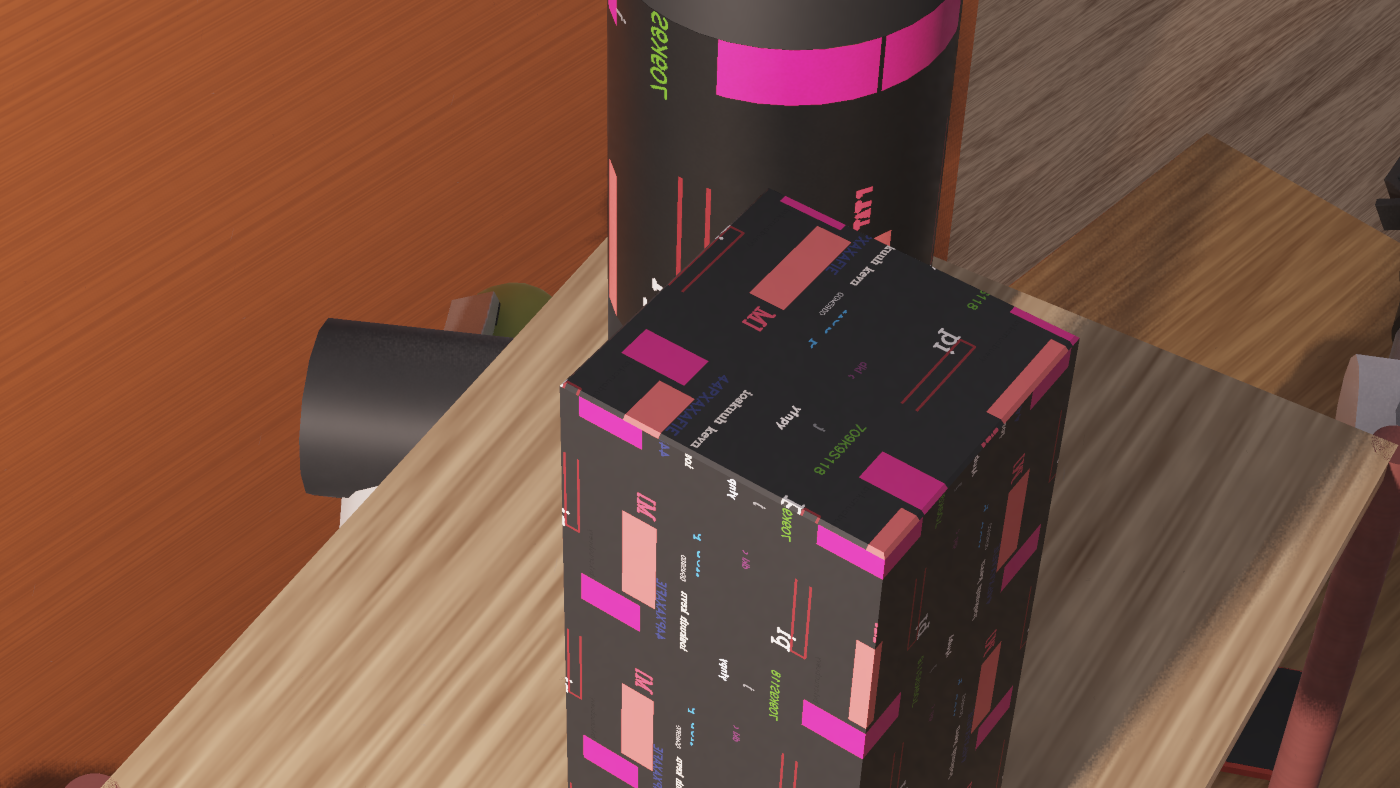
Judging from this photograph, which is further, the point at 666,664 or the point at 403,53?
the point at 403,53

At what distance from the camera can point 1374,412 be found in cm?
145.0

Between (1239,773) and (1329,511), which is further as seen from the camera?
(1239,773)

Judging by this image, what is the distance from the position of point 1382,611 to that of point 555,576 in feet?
2.96

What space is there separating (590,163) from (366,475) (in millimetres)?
536

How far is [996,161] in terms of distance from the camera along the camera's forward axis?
2.91 metres

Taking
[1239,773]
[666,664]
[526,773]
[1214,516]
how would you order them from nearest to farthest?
[666,664] < [526,773] < [1214,516] < [1239,773]

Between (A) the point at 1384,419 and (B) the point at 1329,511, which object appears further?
(A) the point at 1384,419

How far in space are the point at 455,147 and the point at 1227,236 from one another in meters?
0.52

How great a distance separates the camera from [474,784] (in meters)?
0.67

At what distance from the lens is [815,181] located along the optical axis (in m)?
0.66

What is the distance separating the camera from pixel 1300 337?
1662mm

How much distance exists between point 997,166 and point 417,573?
2.24 metres

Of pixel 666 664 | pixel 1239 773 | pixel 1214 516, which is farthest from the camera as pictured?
pixel 1239 773

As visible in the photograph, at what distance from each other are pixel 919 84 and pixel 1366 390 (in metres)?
0.86

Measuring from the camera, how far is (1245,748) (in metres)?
1.43

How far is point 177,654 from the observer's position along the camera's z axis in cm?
159.2

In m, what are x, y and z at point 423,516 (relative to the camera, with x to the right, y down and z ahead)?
(-0.075, 0.033, 0.728)

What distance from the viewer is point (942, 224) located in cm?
204.7

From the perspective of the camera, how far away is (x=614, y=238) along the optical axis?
709mm

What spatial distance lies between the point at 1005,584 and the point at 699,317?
0.293ft

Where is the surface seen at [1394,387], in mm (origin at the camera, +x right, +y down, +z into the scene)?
(376, -4, 1457)

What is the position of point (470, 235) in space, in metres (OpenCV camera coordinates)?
(-0.136, -0.094, 1.591)
